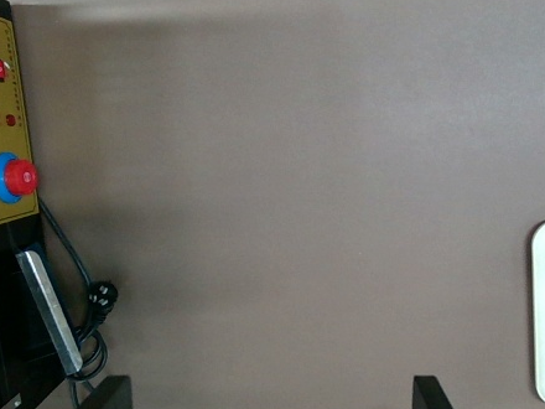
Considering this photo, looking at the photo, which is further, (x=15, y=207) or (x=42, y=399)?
(x=42, y=399)

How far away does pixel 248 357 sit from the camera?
2.065 ft

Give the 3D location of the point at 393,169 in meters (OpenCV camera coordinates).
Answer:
(0.150, -0.044, 0.582)

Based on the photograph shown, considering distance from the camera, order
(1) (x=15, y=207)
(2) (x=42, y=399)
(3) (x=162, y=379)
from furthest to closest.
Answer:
(3) (x=162, y=379) → (2) (x=42, y=399) → (1) (x=15, y=207)

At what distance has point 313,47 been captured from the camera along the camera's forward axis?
0.570 m

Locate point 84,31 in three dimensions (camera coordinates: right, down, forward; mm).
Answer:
(-216, -201, 585)

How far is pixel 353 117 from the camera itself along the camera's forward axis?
1.896 ft

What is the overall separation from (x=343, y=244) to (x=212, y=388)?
0.844ft

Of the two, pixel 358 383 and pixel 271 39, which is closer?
pixel 271 39

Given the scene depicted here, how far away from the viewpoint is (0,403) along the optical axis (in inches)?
19.67

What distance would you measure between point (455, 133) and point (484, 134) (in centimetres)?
3.7

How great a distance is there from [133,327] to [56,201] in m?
0.183

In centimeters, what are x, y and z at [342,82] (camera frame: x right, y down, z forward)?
(8.5, -14.7, 57.3)

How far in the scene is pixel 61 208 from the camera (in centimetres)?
61.2

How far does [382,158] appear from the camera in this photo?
0.582 metres

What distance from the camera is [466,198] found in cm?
58.1

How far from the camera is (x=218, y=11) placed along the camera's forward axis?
574 millimetres

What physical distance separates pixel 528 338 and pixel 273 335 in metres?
0.338

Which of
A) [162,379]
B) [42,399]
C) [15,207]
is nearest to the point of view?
[15,207]

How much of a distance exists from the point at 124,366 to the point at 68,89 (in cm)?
35.2

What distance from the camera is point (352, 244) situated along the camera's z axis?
600 mm

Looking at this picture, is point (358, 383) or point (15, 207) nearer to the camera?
point (15, 207)

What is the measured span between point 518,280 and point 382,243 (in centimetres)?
18.6
